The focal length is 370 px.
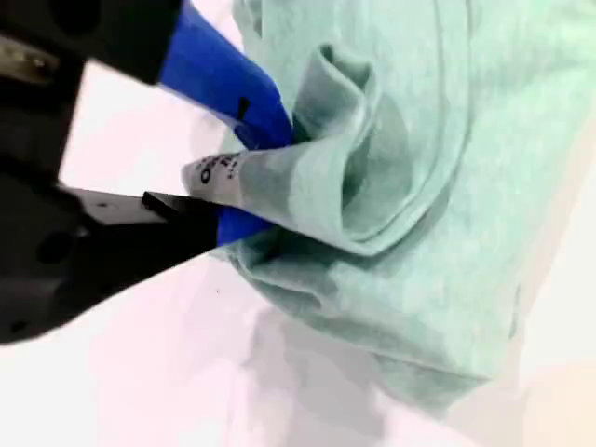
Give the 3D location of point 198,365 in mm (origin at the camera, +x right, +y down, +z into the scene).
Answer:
(-44, 59, 156)

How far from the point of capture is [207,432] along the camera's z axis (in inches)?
5.76

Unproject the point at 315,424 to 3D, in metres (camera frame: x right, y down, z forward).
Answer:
(0.005, 0.063, 0.117)

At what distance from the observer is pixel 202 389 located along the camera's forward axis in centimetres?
15.3

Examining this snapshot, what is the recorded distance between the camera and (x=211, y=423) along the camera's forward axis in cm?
14.5

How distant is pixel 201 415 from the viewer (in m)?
0.150

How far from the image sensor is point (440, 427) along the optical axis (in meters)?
0.100

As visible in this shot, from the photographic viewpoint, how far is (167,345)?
0.556 ft

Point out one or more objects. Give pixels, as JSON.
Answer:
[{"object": "tshirt", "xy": [419, 186]}, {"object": "small white label", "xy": [216, 176]}]

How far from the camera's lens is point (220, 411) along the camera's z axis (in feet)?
0.473

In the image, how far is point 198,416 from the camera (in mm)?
151
